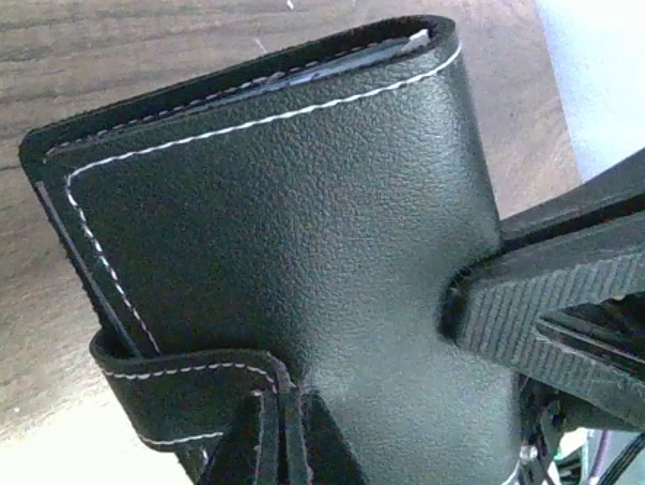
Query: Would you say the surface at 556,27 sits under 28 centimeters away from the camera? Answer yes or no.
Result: no
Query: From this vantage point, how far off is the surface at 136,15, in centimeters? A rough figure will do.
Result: approx. 21 centimeters
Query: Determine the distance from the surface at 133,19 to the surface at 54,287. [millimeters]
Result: approx. 105 millimeters
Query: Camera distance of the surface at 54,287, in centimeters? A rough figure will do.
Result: approx. 17 centimeters
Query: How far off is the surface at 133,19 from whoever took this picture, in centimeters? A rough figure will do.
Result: approx. 21 centimeters
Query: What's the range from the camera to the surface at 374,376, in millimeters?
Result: approx. 110 millimeters
